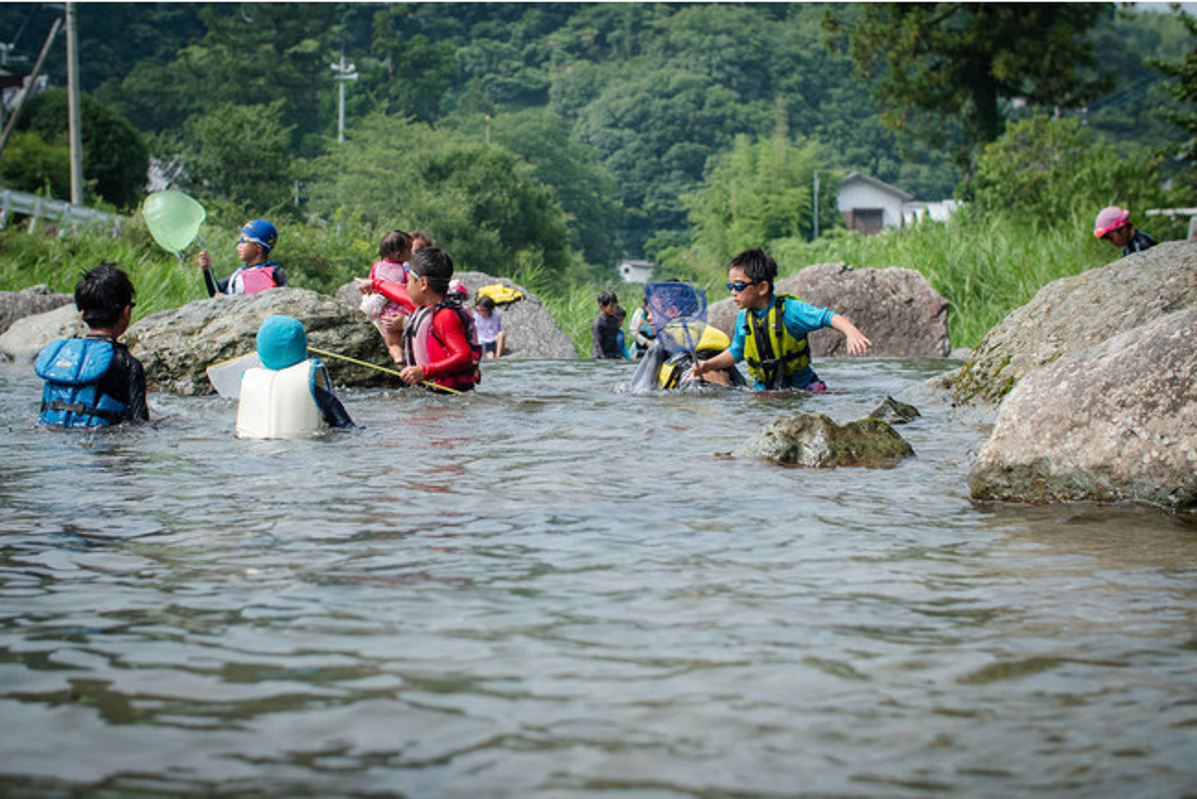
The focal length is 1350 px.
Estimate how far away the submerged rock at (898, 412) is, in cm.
952.3
